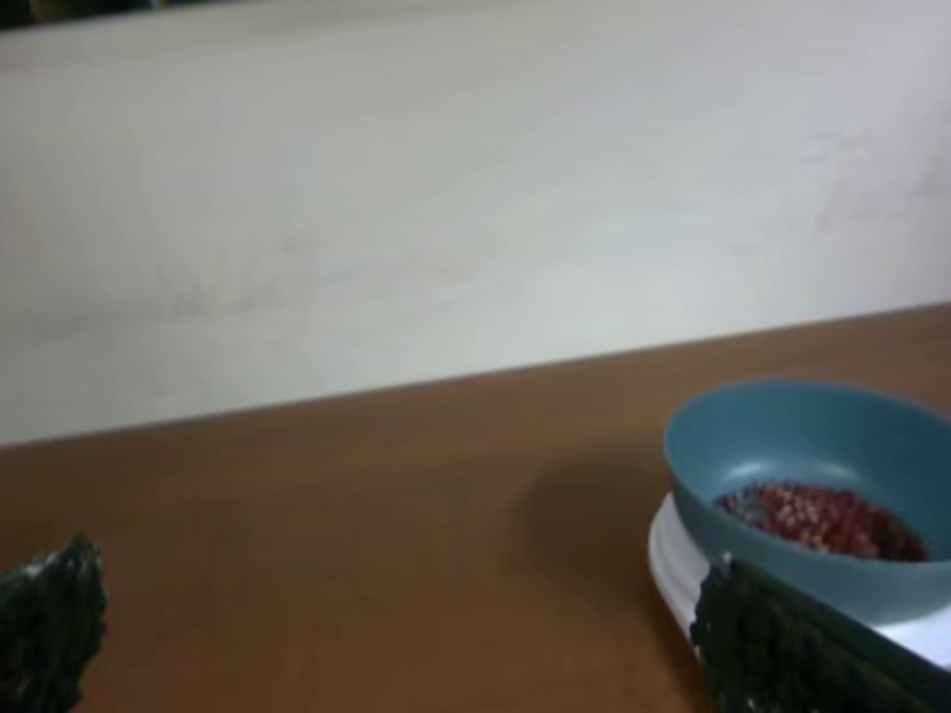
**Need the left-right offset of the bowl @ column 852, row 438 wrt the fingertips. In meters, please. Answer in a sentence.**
The lateral shift required before the jaws line up with the bowl @ column 852, row 438 is 0.280 m to the right.

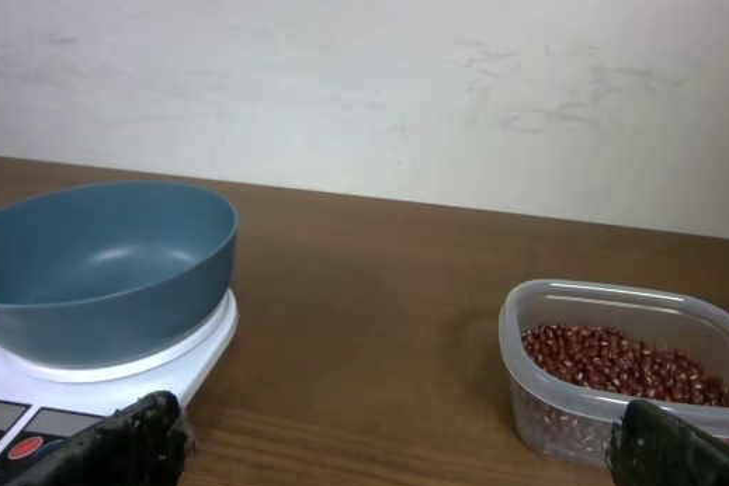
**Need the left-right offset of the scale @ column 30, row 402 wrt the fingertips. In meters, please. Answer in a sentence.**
The lateral shift required before the jaws line up with the scale @ column 30, row 402 is 0.226 m to the left.

